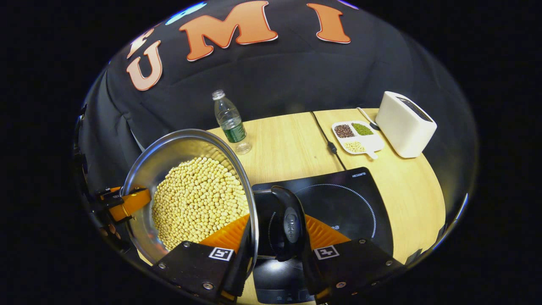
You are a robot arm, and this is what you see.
### Is the flat black induction cooktop at (351, 203) less than 10 cm out from the lens? Return a boolean.
false

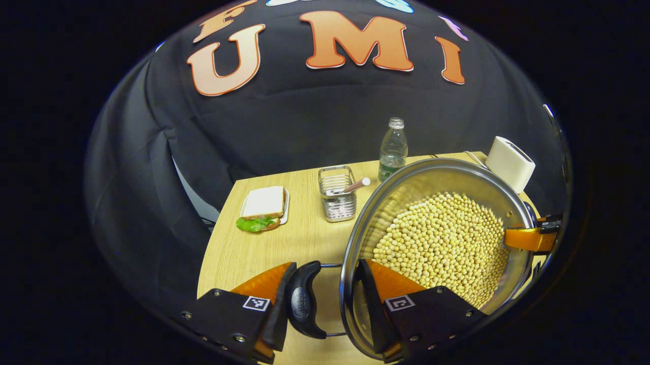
### Is point (452, 197) less than 29 cm out from the lens? Return a boolean.
true

